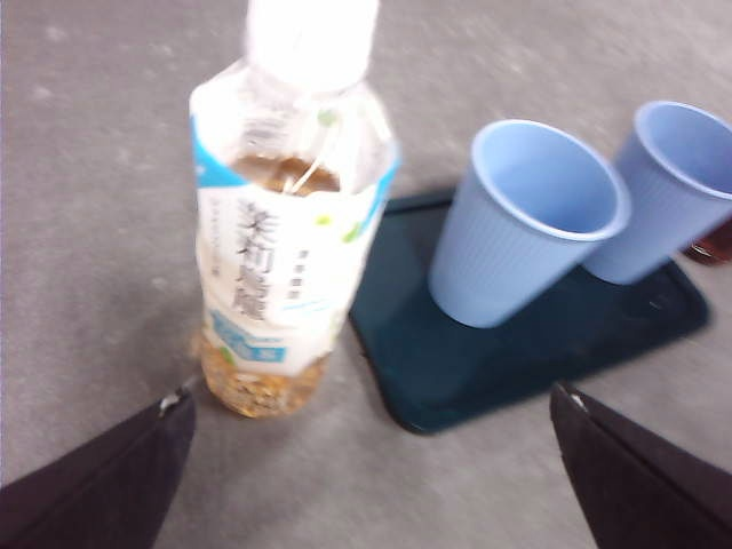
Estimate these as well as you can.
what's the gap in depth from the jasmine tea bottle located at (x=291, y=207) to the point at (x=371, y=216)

It's 2.3 centimetres farther away.

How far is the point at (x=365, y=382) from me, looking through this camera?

Somewhere near 29.9 centimetres.

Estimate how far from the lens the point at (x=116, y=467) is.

9.1 centimetres, roughly.

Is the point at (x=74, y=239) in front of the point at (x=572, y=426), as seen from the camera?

No.

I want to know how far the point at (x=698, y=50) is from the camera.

Somewhere near 66.1 centimetres.

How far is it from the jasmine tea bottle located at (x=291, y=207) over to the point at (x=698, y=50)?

~72.9 centimetres

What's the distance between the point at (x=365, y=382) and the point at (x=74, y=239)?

Straight line: 19.0 centimetres.

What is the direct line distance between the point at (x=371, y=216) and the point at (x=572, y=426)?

It's about 8.6 centimetres.

